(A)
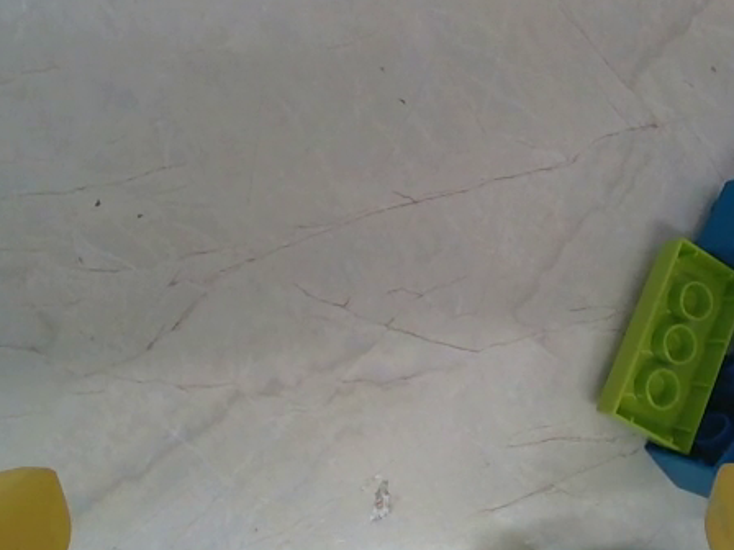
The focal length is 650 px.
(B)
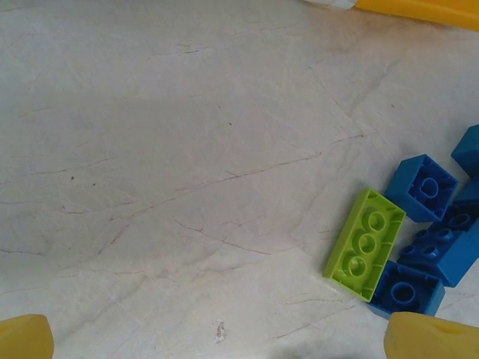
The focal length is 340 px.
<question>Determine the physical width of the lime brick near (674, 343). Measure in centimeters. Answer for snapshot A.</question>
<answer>3.3</answer>
